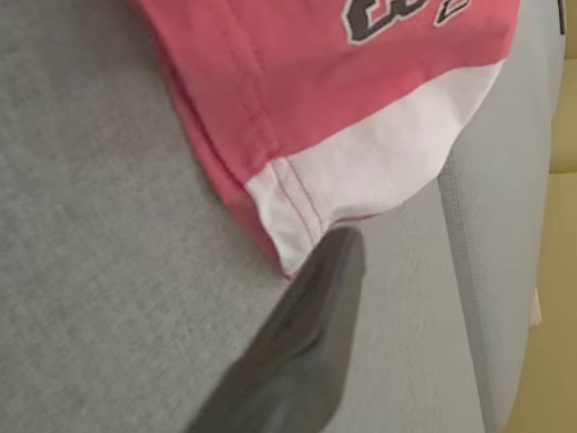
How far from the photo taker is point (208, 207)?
19.9 cm

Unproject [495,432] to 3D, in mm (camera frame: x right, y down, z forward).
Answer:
(292, 315, 872)

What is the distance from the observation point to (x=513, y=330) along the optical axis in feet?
2.838

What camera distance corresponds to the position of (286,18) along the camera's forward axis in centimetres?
15.2

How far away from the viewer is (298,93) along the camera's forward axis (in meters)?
0.198

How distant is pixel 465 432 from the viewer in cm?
45.3

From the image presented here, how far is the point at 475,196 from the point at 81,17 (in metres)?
0.603

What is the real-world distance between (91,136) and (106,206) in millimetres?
17

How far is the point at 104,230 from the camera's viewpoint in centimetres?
16.8

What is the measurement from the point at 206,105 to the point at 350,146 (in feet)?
0.163

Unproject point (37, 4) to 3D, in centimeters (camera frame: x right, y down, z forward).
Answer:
(-5.3, -4.6, 15.4)

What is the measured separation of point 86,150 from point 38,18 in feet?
0.099

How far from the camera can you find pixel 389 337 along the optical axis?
31.4cm

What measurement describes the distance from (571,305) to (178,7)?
1.201 meters

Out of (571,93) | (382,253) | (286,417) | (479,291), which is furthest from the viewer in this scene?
(571,93)

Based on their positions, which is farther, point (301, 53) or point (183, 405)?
point (183, 405)

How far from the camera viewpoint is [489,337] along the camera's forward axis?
0.784m

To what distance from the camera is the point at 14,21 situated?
0.150 metres

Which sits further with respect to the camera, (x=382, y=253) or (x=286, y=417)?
(x=382, y=253)

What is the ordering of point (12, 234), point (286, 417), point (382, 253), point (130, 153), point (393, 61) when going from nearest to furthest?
point (286, 417) → point (12, 234) → point (130, 153) → point (393, 61) → point (382, 253)

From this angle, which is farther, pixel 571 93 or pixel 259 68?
pixel 571 93

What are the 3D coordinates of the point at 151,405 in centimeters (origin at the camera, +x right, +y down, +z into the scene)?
(-3.4, 4.9, 18.0)

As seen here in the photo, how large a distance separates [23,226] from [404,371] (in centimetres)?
22.4
